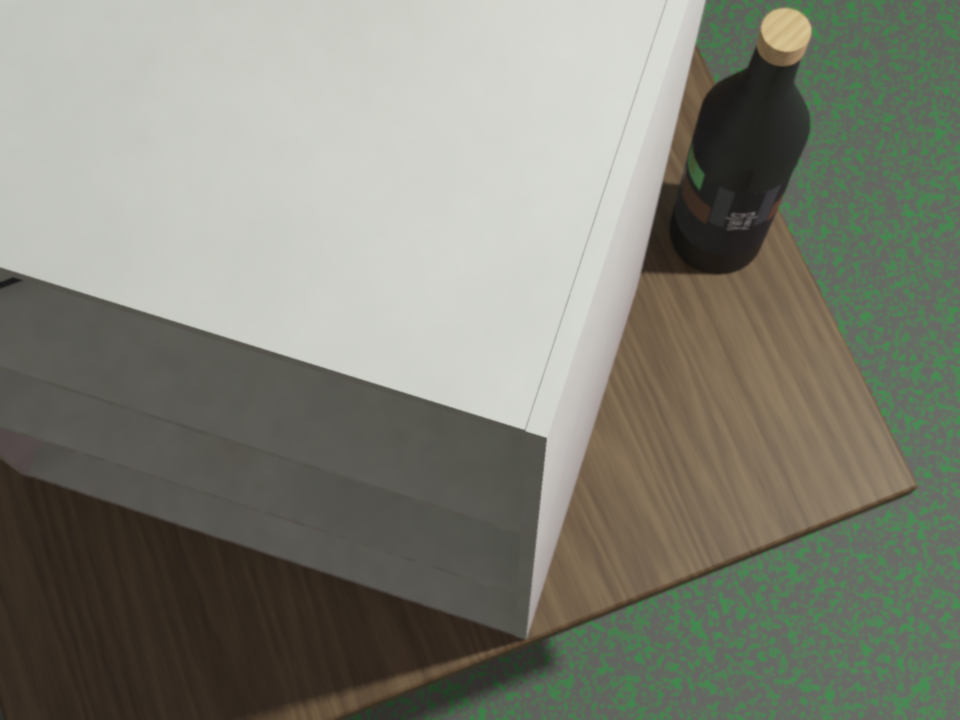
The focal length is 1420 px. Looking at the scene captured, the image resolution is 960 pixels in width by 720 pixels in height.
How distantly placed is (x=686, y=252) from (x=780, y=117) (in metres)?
0.21

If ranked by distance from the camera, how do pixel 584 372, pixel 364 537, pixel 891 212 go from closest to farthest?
1. pixel 584 372
2. pixel 364 537
3. pixel 891 212

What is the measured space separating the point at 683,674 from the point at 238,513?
77.5 cm

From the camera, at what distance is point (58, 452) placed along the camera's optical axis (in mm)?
1087

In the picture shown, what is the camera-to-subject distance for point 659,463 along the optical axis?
108.5 centimetres

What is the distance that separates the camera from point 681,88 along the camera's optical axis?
787 mm

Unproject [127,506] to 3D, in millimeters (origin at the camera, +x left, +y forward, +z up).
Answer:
(266, 1073, -111)

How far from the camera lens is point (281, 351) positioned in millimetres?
531

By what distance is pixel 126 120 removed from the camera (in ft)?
1.85

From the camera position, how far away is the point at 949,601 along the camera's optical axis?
5.547ft

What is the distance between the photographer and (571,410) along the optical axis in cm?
64.6

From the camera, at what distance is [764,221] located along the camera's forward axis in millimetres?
1051

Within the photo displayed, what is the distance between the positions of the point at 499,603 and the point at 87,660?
306 millimetres

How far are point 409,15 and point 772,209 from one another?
52.2cm

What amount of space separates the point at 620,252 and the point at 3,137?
272mm

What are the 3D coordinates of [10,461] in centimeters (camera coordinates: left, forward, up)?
(34.5, 104.3, -7.5)

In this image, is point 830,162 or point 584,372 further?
point 830,162

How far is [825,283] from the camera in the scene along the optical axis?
1823 mm

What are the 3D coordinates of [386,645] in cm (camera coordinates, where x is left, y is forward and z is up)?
(6.9, 104.4, -21.0)

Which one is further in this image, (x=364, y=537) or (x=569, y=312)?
(x=364, y=537)

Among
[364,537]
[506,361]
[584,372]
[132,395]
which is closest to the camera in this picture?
[506,361]

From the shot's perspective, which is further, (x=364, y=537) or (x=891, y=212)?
(x=891, y=212)

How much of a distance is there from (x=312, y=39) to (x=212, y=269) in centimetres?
10.6
